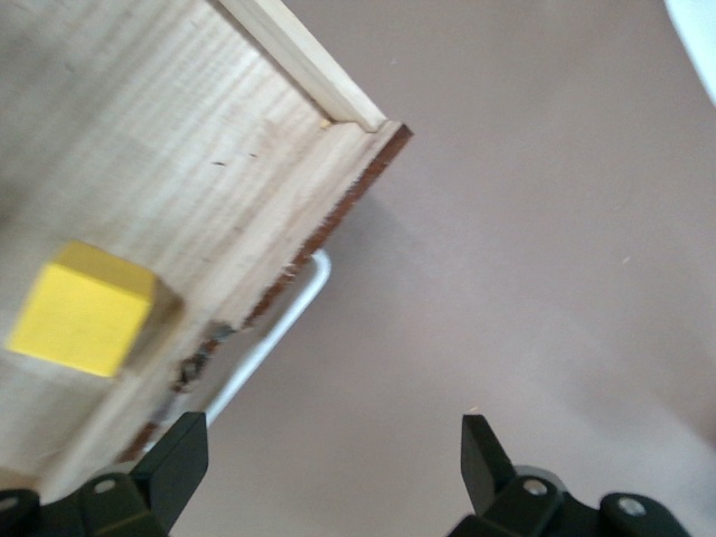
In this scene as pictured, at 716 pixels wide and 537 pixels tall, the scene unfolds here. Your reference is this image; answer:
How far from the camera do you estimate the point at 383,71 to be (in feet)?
1.29

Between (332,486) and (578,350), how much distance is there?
0.36m

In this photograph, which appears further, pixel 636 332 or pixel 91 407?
pixel 636 332

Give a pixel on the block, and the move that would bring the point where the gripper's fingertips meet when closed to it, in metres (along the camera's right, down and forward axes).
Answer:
(78, 310), offset (-0.127, -0.044, 0.045)

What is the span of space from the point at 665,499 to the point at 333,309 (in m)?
0.70

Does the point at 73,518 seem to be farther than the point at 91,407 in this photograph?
No

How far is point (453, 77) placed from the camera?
41.6cm

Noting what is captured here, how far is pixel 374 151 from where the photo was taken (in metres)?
0.22

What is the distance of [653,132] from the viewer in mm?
513

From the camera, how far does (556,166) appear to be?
0.48 metres

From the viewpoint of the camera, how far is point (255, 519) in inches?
18.61

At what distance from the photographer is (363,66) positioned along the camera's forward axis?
387 millimetres

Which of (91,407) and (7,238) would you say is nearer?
(7,238)

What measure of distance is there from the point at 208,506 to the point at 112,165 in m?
0.37

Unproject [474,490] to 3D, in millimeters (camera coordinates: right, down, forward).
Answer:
(35, 68, 134)

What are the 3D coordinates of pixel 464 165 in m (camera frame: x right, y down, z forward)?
(0.106, -0.111, 0.445)

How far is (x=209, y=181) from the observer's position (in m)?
0.26

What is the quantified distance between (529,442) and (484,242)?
297 mm
